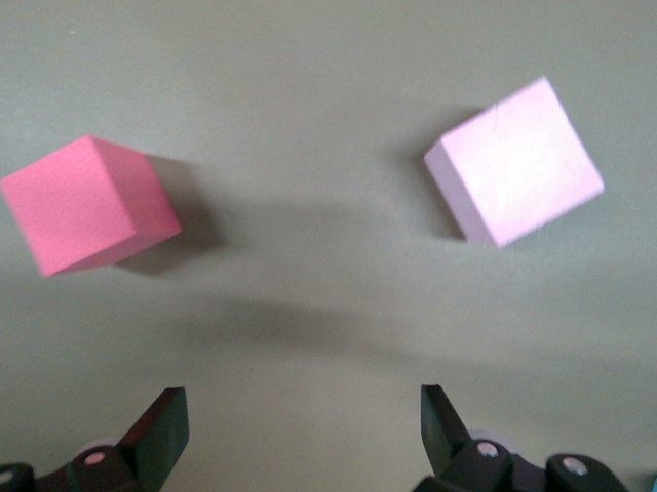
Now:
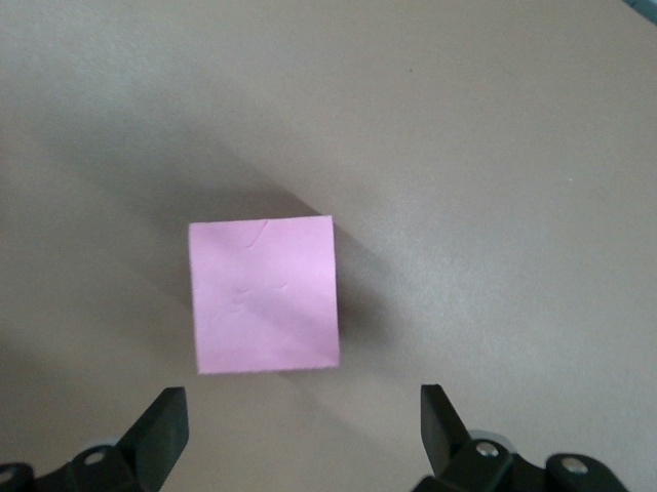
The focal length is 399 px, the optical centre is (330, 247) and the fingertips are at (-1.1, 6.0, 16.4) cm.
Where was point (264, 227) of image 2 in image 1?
[497, 112]
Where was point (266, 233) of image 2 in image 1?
[502, 119]
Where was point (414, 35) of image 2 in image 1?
out of view
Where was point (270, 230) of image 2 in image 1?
[505, 113]
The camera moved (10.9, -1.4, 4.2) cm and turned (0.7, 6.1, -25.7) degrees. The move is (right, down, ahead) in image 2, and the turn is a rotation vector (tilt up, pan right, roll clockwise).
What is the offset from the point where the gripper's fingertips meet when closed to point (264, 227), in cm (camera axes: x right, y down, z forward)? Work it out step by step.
Same point in image 1: (497, 112)
Lens distortion: small
Without the rotation = (497, 112) rotated by (-0.7, -6.1, 25.7) degrees = (488, 196)
Disparity in x = 488 - 264 = 224 px
Pixels from centre = 488 - 330 = 158 px
Depth = (focal length · move right - pixels from centre · move ahead) / disparity = (399 · 10.9 - 158 · 4.2) / 224 = (4349.1 - 663.6) / 224 = 3685.5 / 224 = 16.5 cm
Right of the camera = (x - centre x) · depth / focal length = (264 - 330) · 16.5 / 399 = -2.7 cm
Down from the camera = (y - centre y) · depth / focal length = (227 - 247) · 16.5 / 399 = -0.8 cm
Offset = (right, down, depth) - fingertips = (-2.7, -0.8, 16.5) - (-1.1, 6.0, 16.4) = (-1.6, -6.8, 0.1) cm
Would the fingertips close on that exact spot? no
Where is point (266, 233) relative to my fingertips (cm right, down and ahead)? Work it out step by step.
Same point in image 1: (502, 119)
Lens distortion: small
Without the rotation = (502, 119) rotated by (-0.7, -6.1, 25.7) degrees = (490, 204)
Disparity in x = 490 - 266 = 224 px
Pixels from centre = 490 - 330 = 160 px
Depth = (focal length · move right - pixels from centre · move ahead) / disparity = (399 · 10.9 - 160 · 4.2) / 224 = (4349.1 - 672) / 224 = 3677.1 / 224 = 16.4 cm
Right of the camera = (x - centre x) · depth / focal length = (266 - 330) · 16.4 / 399 = -2.6 cm
Down from the camera = (y - centre y) · depth / focal length = (233 - 247) · 16.4 / 399 = -0.6 cm
Offset = (right, down, depth) - fingertips = (-2.6, -0.6, 16.4) - (-1.1, 6.0, 16.4) = (-1.5, -6.6, 0.0) cm
Would the fingertips close on that exact spot? no
